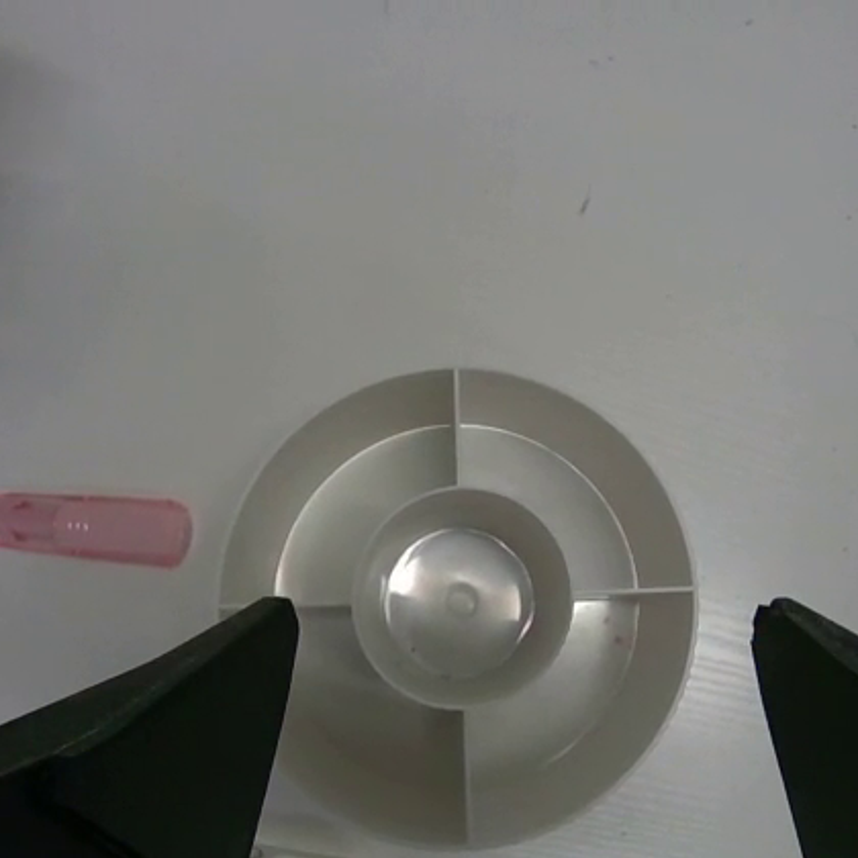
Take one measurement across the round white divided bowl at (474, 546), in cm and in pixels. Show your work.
Physical size ~ 14.5 cm
Edges: (380, 383), (548, 826)
Size in the image = sqrt((548 - 380)**2 + (826 - 383)**2) = 474 px
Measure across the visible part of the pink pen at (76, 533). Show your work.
Physical size ~ 2.5 cm
Edges: (75, 555), (79, 494)
Size in the image = sqrt((79 - 75)**2 + (555 - 494)**2) = 61 px
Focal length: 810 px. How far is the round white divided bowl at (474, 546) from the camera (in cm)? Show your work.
Distance = focal length * physical size / size in the image = 810 * 14.5 / 474 = 24.8 cm
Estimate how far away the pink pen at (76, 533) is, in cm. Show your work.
Distance = focal length * physical size / size in the image = 810 * 2.5 / 61 = 33.2 cm
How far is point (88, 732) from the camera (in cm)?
8.5
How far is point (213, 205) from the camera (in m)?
0.351
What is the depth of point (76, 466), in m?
0.328
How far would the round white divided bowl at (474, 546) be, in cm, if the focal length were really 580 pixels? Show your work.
Distance = focal length * physical size / size in the image = 580 * 14.5 / 474 = 17.7 cm
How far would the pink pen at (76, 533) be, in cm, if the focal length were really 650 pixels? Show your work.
Distance = focal length * physical size / size in the image = 650 * 2.5 / 61 = 26.6 cm
